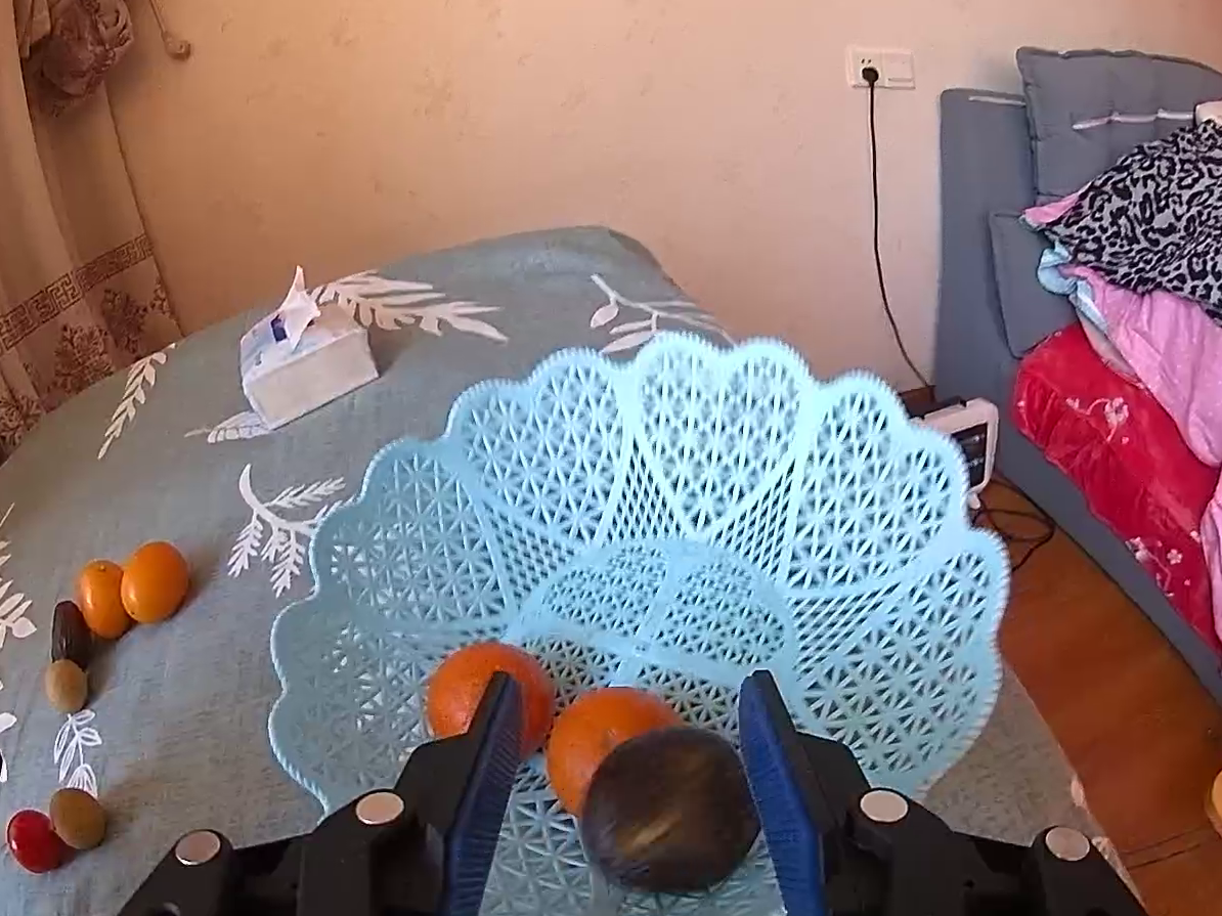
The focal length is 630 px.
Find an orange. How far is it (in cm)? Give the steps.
Location: (601, 717)
Edges: (549, 781), (648, 692)
Size in the image = √((648 - 549)² + (781 - 692)²) = 133 px
True size ≈ 3.6 cm
Depth = focal length · true size / size in the image = 630 · 3.6 / 133 = 17.1 cm
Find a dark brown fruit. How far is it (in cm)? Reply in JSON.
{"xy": [669, 819], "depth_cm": 11.9}
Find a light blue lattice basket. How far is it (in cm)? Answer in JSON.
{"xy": [686, 519], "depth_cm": 24.6}
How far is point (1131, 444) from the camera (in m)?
0.873
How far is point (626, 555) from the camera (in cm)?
24.5
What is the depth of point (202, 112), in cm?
77.7
